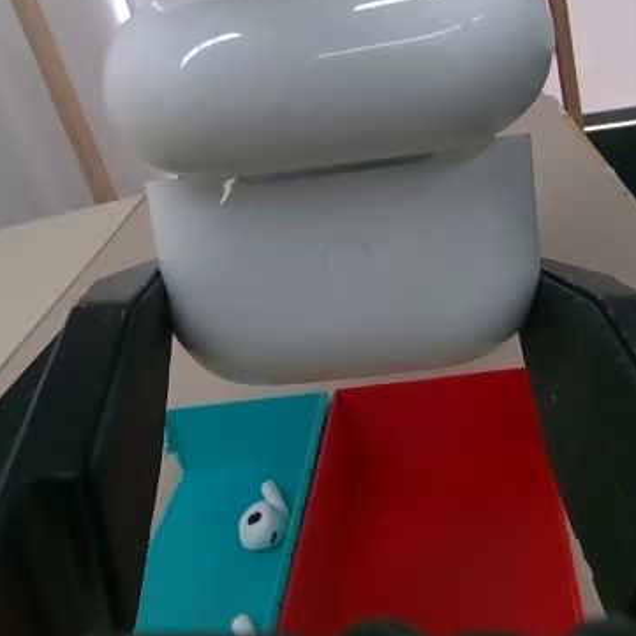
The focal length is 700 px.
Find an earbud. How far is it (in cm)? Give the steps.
Position in the image: (263, 525)
Opposite edges: (247, 549), (283, 496)
Size in the image = sqrt((283 - 247)**2 + (549 - 496)**2) = 64 px
True size ~ 2.4 cm
Depth = focal length * true size / size in the image = 700 * 2.4 / 64 = 26.2 cm
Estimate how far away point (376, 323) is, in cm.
8.6
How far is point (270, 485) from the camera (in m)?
0.27
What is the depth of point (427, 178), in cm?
8.4
